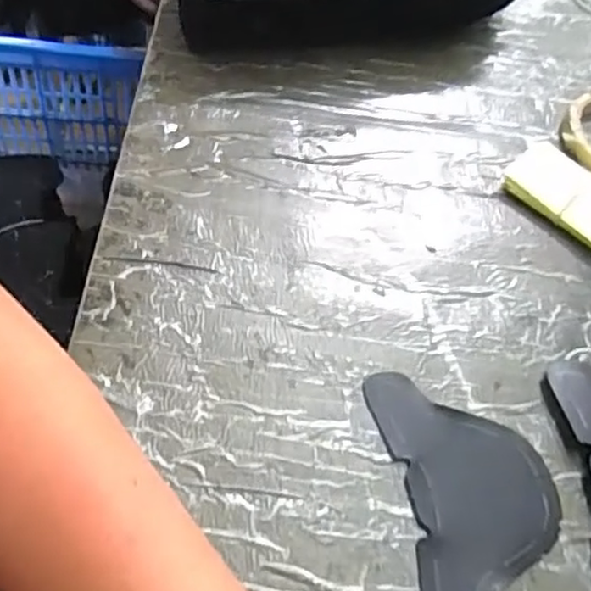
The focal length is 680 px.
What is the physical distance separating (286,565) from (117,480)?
0.435 feet

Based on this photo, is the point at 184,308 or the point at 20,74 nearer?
the point at 184,308

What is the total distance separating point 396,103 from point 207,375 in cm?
28.1

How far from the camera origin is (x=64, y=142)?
88.6cm

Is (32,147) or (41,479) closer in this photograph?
(41,479)

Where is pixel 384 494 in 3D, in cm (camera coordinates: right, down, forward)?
(4.4, 10.2, 39.8)

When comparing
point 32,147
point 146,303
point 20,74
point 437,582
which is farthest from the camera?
point 32,147

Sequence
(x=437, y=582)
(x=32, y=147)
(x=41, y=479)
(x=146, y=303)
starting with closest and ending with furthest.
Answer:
(x=41, y=479), (x=437, y=582), (x=146, y=303), (x=32, y=147)

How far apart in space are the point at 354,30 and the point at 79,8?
619 mm

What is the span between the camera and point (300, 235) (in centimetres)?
46.9

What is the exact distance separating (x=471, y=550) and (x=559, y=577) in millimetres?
45

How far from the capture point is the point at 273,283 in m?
0.448

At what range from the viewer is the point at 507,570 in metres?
0.389

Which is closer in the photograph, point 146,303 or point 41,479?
point 41,479

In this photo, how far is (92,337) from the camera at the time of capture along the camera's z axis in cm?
40.6

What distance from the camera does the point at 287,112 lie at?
0.521 m

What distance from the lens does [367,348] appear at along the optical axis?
0.436m

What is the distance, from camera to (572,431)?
42.6 centimetres

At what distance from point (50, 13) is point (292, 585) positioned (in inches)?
37.52

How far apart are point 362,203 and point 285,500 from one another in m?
0.210

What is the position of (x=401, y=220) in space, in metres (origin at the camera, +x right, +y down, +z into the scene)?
(0.073, -0.056, 0.492)

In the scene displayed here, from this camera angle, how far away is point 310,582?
372 mm

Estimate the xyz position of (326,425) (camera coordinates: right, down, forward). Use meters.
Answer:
(0.015, 0.069, 0.411)
